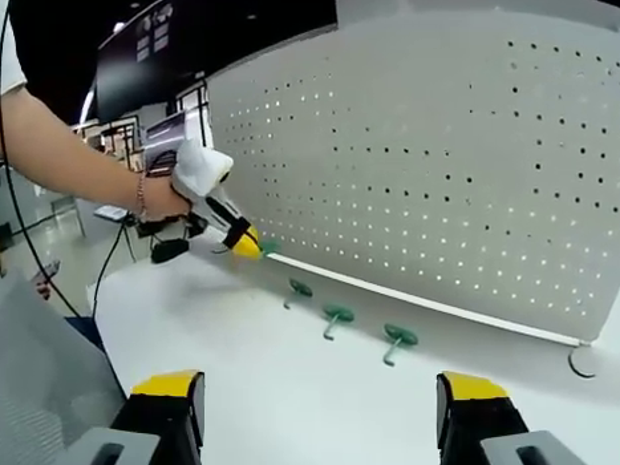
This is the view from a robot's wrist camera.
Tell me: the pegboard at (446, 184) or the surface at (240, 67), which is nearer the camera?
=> the pegboard at (446, 184)
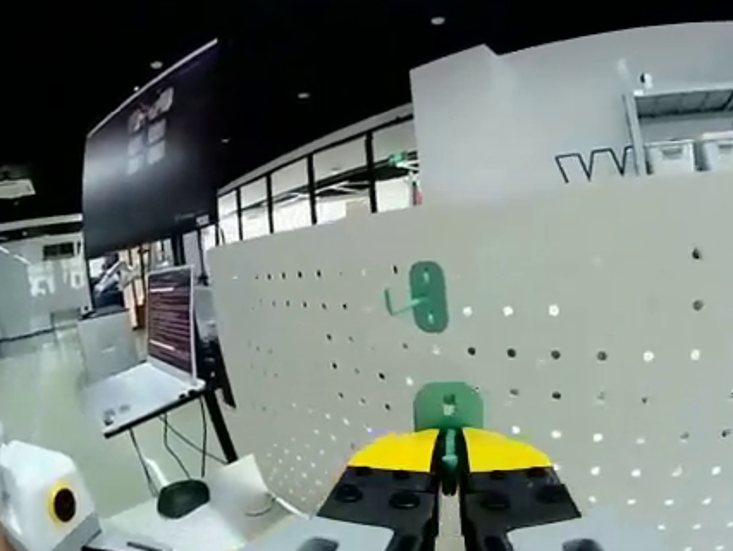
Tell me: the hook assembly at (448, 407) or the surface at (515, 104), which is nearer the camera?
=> the hook assembly at (448, 407)
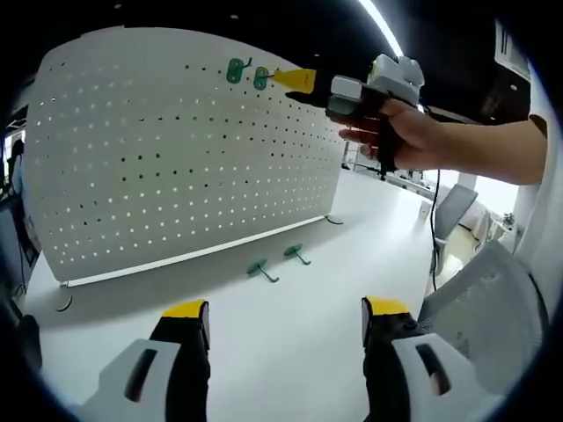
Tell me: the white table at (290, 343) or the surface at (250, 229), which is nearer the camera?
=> the white table at (290, 343)
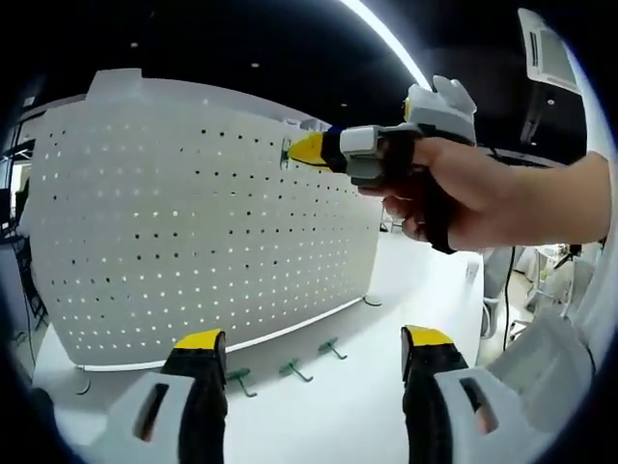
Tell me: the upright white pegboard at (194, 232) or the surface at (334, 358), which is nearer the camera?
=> the upright white pegboard at (194, 232)
